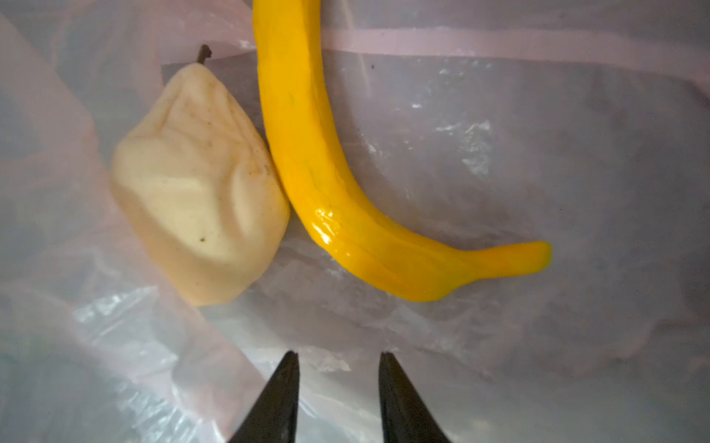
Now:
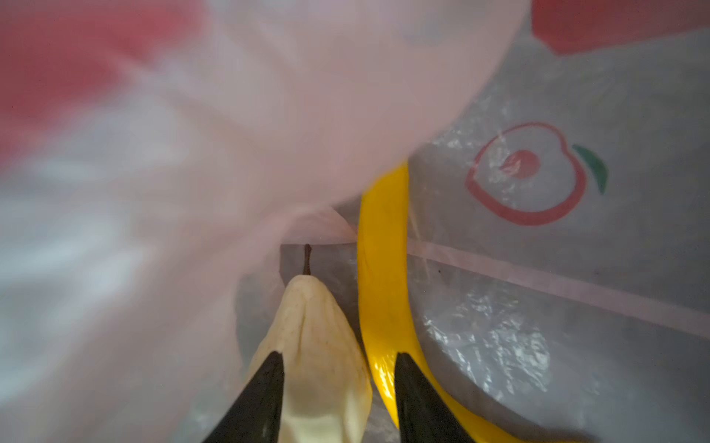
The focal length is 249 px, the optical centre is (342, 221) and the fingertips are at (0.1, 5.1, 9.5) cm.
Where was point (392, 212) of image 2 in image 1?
out of view
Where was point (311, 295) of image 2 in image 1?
[192, 77]
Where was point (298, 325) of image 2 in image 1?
[169, 99]
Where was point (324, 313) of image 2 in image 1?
[209, 95]
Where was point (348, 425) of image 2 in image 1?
[236, 209]
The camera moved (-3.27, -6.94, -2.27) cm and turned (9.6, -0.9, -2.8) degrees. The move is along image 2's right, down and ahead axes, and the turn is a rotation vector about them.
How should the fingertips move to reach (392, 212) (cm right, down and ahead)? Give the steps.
Match in image 1: out of view, so can't triangulate
Estimated depth ≈ 13.6 cm
Right of the camera = (x − centre x) × depth / focal length = (392 − 342) × 13.6 / 249 = 2.7 cm
Down from the camera = (y − centre y) × depth / focal length = (212 − 221) × 13.6 / 249 = -0.5 cm
Offset = (right, down, depth) − fingertips = (2.7, -0.5, 13.6) − (0.1, 5.1, 9.5) = (2.6, -5.6, 4.1) cm
Would the fingertips close on that exact spot? no
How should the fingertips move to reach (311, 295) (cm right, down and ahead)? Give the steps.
Match in image 1: (192, 77)
Lens distortion: small
With the camera's turn undone = (192, 77) rotated by (-9.6, 0.9, 2.8) degrees = (214, 123)
Parallax in y = 123 − 295 = -172 px
Pixels from centre = 123 − 221 = -98 px
Depth = (focal length × move down − pixels from centre × move ahead) / parallax = (249 × (-6.94) − (-98) × (-2.27)) / (-172) = (-1728.06 − 222.46) / (-172) = -1950.52 / (-172) = 11.3 cm
Right of the camera ≈ -1.4 cm
Down from the camera ≈ 3.1 cm
Offset = (right, down, depth) − fingertips = (-1.4, 3.1, 11.3) − (0.1, 5.1, 9.5) = (-1.5, -2.0, 1.8) cm
Would the fingertips close on that exact spot? no
